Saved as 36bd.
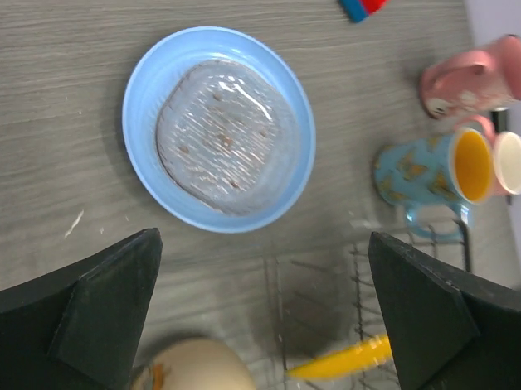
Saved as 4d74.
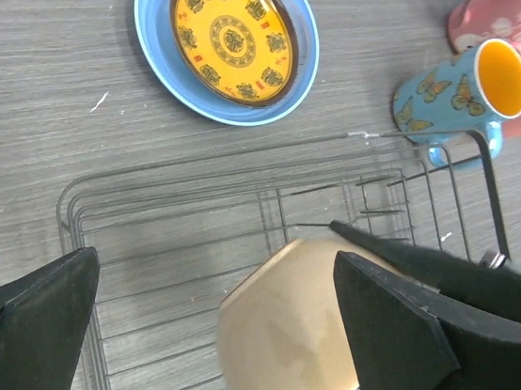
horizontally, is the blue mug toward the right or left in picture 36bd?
Right.
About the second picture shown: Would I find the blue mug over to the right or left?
Right.
